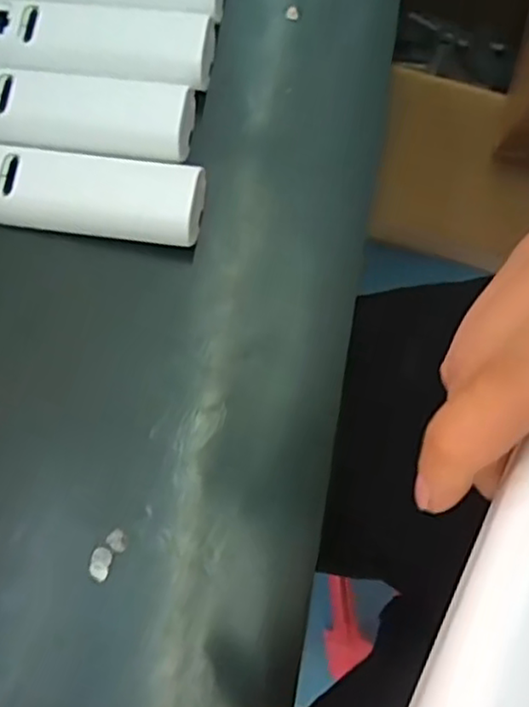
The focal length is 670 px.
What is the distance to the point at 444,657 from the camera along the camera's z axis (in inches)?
5.76

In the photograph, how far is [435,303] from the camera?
484 mm

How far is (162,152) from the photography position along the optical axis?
27.1 centimetres

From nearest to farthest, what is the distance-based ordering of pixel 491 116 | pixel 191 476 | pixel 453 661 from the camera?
pixel 453 661 < pixel 191 476 < pixel 491 116

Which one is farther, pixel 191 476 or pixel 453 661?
pixel 191 476

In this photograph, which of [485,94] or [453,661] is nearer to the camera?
[453,661]

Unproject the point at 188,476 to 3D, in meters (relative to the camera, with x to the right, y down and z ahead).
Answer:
(-0.030, 0.048, 0.259)

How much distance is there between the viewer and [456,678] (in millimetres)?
142

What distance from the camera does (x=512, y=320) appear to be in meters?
0.166

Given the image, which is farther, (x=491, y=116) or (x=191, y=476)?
(x=491, y=116)

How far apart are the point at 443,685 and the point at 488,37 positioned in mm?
1162

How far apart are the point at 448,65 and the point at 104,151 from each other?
91.7 centimetres

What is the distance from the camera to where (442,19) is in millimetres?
1085

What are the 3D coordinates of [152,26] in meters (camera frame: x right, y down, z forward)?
(-0.048, -0.138, 0.282)

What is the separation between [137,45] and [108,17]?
0.019m

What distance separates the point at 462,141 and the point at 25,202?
19.95 inches

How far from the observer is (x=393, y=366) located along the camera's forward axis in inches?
17.62

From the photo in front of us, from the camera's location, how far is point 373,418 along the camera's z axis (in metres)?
0.451

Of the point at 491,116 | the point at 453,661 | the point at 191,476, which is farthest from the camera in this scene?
the point at 491,116

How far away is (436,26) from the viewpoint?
1043mm

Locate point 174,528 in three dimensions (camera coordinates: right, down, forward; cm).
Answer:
(-3.4, 6.6, 25.2)

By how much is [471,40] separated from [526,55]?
1.684 feet

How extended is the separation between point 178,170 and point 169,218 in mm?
21
